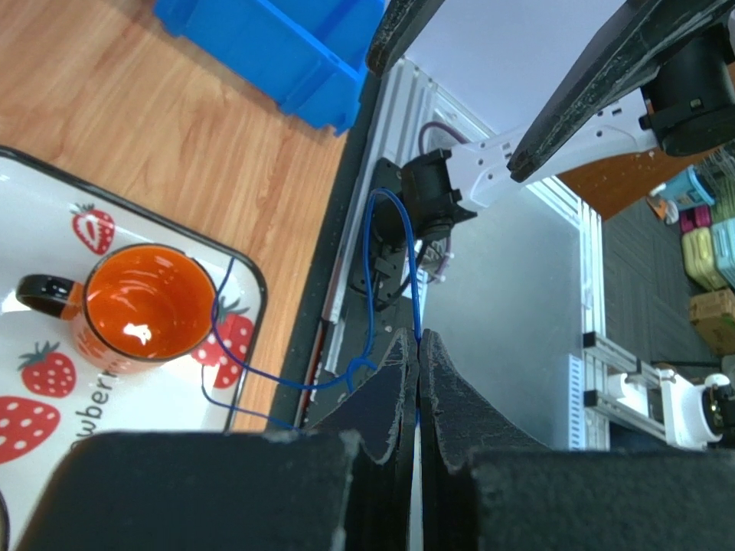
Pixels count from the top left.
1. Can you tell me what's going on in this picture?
A black robotic gripper holds a thin blue cord near a wooden surface with a strawberry-patterned tray, a mug and a blue plastic bin, while other robot parts are visible nearby.
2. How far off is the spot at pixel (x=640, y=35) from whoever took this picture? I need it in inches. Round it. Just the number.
5
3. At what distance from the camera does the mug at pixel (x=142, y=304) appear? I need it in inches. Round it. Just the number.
17
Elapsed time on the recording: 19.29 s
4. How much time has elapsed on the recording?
The elapsed time is 19.29 s.
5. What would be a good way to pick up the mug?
By its handle, keeping it upright.
